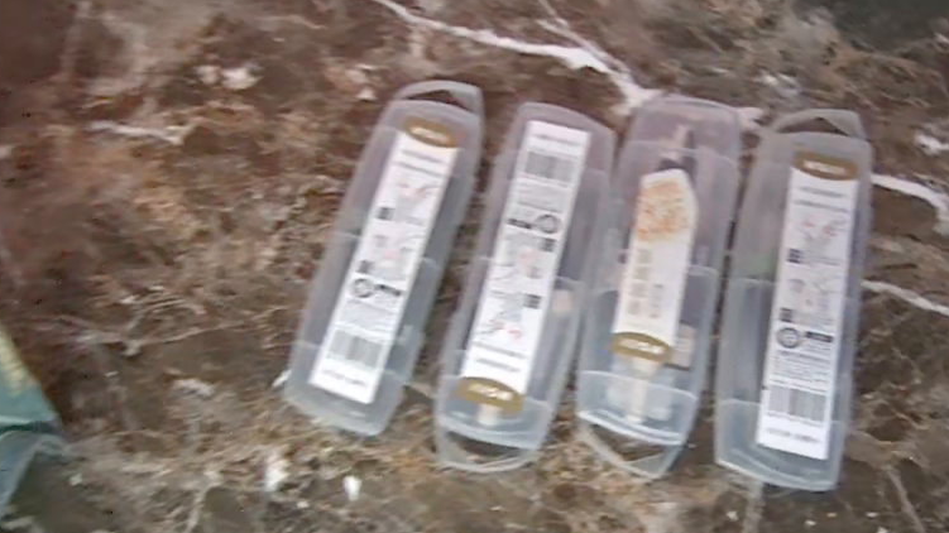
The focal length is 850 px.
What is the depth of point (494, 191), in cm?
34.5
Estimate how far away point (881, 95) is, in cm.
35.5
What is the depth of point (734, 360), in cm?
31.4
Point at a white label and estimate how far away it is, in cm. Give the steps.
Pixel: (418, 168)
Opposite edges: (339, 396), (433, 128)
Size in the image = sqrt((433 - 339)**2 + (396 - 128)**2) = 284 px
Physical size ~ 10.9 cm
Distance = focal length * physical size / size in the image = 850 * 10.9 / 284 = 32.6 cm
